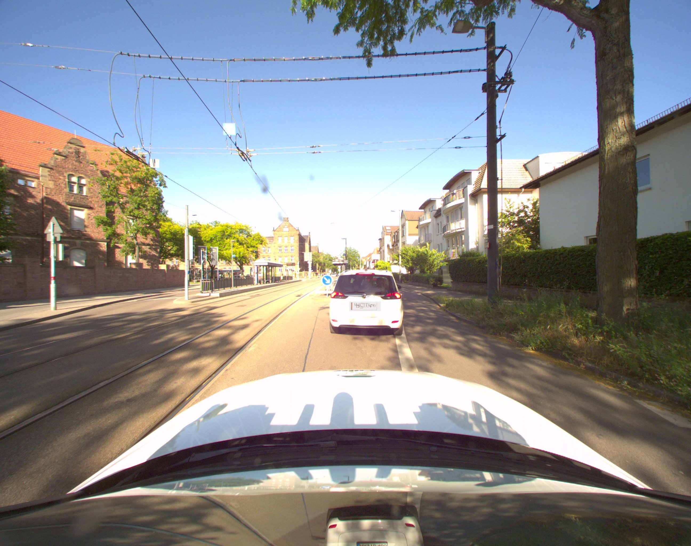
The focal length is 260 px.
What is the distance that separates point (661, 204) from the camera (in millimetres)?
10557

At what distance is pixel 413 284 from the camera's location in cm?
2906

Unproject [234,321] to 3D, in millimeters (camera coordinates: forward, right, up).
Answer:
(8654, -3885, -1646)

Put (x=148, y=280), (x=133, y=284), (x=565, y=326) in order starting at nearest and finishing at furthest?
1. (x=565, y=326)
2. (x=133, y=284)
3. (x=148, y=280)

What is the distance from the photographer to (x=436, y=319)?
28.1 feet

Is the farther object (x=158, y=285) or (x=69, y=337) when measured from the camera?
(x=158, y=285)

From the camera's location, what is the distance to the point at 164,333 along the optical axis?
699 centimetres

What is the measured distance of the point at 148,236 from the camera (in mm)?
37509

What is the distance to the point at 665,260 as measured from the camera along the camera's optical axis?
21.0 ft

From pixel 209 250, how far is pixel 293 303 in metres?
46.7

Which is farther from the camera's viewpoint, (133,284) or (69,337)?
(133,284)

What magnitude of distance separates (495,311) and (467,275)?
381 inches

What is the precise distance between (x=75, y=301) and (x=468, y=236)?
29550mm

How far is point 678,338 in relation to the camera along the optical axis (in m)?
3.48

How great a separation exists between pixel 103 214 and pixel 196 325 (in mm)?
37204

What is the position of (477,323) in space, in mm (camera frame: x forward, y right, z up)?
(7561, 3704, -1511)

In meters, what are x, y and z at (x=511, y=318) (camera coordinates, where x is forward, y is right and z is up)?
(5.70, 3.55, -1.03)

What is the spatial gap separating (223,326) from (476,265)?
13718 mm

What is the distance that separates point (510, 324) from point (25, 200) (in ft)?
148

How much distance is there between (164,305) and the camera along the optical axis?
13.3m

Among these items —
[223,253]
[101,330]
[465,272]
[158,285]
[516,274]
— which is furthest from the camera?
[223,253]

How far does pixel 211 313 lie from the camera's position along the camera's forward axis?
10.4 m

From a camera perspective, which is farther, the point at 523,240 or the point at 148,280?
the point at 148,280
